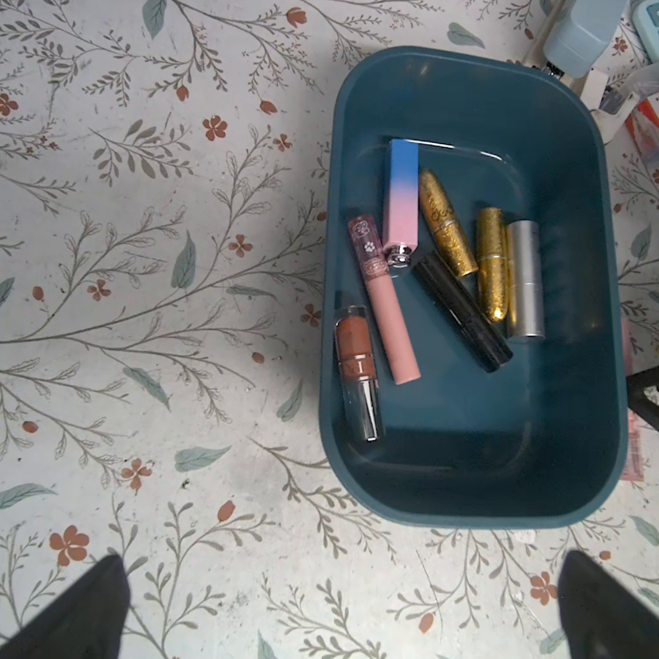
> I need to line up with the shallow teal plastic storage box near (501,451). How far sideways?
(a) right by 105 mm
(b) left by 105 mm
a
> What's the depth of the shallow teal plastic storage box in this frame?
(a) 448 mm
(b) 280 mm
(c) 110 mm
(d) 175 mm
b
